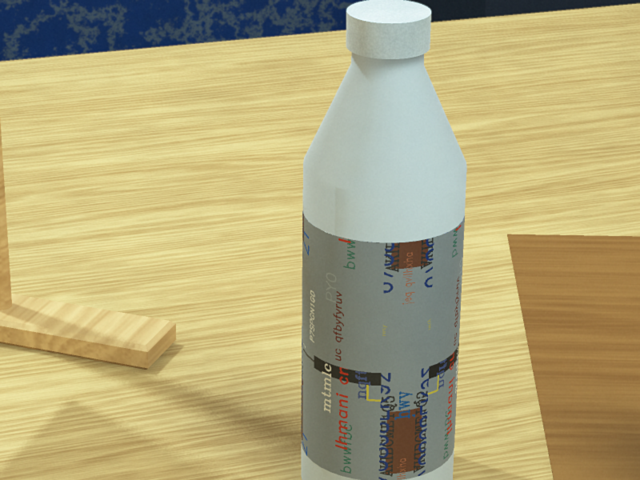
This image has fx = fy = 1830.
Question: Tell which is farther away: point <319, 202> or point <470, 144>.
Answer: Point <470, 144> lies farther out.

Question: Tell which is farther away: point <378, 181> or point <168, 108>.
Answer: Point <168, 108> lies farther out.

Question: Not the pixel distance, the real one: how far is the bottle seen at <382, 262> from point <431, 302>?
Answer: About 26 mm, straight-line.

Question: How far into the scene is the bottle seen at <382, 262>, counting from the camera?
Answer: Roughly 653 mm.

